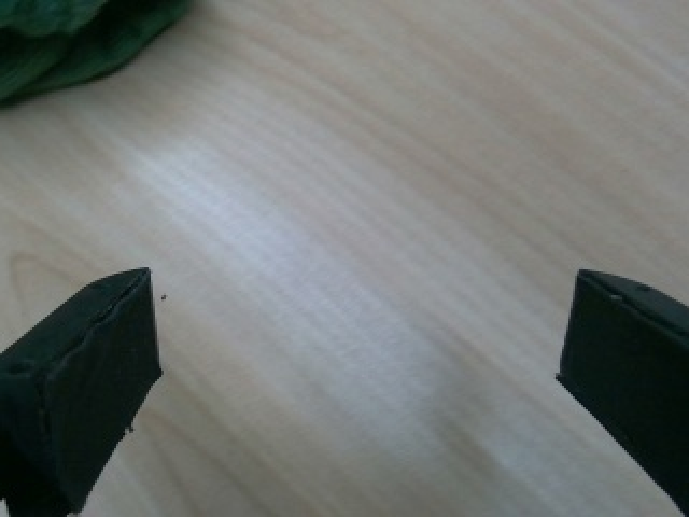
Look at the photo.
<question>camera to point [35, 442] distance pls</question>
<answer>About 5.7 cm</answer>
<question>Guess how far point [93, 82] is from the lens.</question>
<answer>About 16.8 cm</answer>
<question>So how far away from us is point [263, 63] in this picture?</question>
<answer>About 17.4 cm</answer>
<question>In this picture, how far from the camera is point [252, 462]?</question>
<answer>About 12.6 cm</answer>
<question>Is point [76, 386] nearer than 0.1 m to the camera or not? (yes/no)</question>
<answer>Yes</answer>
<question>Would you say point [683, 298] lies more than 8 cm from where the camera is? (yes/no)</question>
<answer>Yes</answer>
